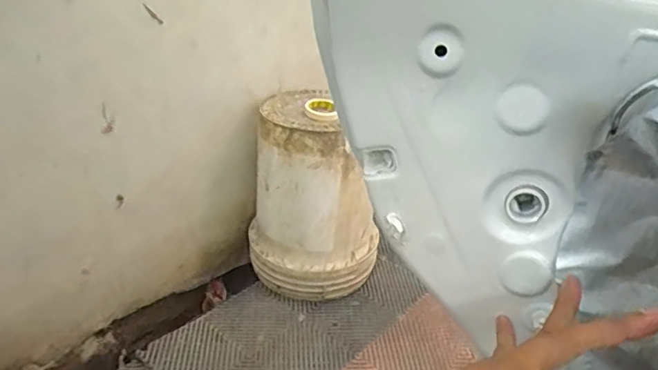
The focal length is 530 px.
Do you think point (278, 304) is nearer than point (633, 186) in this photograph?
No

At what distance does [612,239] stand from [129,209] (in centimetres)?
119.6

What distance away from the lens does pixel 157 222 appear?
142.4 centimetres

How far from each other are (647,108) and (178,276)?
4.492ft

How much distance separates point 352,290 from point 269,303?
0.806ft

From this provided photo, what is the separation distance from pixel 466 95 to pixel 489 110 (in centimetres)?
1.8

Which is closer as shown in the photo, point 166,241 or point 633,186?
point 633,186

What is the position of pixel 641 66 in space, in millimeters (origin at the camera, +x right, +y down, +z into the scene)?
(185, -70, 316)

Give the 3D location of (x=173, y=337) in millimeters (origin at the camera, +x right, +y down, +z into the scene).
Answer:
(-401, 394, 1370)

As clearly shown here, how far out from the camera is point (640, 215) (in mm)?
377

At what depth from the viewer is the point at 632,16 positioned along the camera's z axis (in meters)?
0.305

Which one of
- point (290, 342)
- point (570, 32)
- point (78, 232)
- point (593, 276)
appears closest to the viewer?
point (570, 32)

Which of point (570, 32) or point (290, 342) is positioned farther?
point (290, 342)

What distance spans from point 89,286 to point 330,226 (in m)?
0.629

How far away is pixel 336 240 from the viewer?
1479 mm

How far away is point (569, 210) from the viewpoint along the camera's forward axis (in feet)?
1.270

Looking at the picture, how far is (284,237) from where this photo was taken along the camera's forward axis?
152.5 cm

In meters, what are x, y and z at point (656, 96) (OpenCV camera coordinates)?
(0.193, -0.052, 0.313)

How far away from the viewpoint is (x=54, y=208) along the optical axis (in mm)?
1213

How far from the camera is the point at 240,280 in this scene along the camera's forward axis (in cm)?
174.2

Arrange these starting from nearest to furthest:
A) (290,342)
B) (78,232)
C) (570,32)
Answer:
(570,32) → (78,232) → (290,342)

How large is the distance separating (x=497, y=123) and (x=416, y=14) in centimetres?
9.3

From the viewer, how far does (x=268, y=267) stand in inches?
60.28
